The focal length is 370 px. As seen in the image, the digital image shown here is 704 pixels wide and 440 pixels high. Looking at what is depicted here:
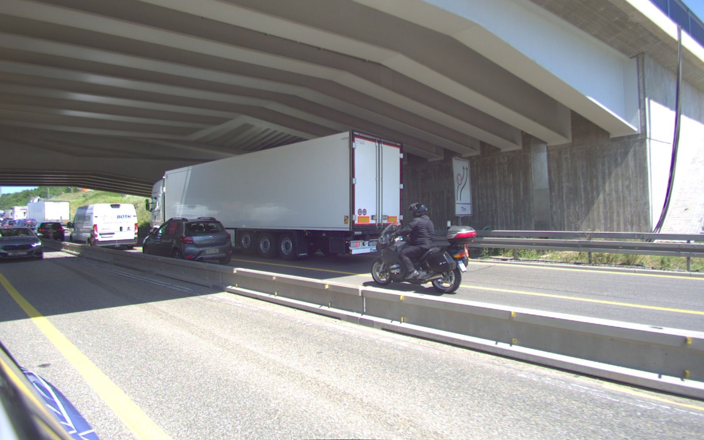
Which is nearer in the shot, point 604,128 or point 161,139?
point 604,128

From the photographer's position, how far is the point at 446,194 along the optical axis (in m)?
18.5

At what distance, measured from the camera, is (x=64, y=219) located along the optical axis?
46230 mm

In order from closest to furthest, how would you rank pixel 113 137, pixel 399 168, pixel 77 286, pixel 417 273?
pixel 417 273 < pixel 77 286 < pixel 399 168 < pixel 113 137

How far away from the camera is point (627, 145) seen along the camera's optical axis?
13538 mm

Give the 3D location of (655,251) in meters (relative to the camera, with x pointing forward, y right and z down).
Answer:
(8.94, 7.55, 0.78)

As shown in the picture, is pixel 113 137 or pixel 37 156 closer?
pixel 113 137

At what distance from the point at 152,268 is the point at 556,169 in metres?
15.4

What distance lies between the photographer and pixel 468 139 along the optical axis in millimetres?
17504

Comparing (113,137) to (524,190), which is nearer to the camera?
(524,190)

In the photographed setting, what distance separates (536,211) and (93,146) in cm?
2854

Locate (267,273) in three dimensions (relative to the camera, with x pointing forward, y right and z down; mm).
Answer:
(10183, -2207, 1484)

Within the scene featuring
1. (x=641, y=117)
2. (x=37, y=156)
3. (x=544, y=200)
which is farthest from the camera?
(x=37, y=156)

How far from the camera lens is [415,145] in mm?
12088

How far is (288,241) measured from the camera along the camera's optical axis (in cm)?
1303

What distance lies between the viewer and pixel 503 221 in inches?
653

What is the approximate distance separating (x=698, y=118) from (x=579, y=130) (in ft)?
23.6

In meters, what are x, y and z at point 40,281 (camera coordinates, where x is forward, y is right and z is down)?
(9.73, -8.15, 1.62)

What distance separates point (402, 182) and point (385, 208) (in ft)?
4.01

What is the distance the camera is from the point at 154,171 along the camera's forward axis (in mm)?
32512

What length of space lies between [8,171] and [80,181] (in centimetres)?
673

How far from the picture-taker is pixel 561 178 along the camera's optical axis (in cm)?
1500

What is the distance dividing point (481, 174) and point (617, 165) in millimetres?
5168
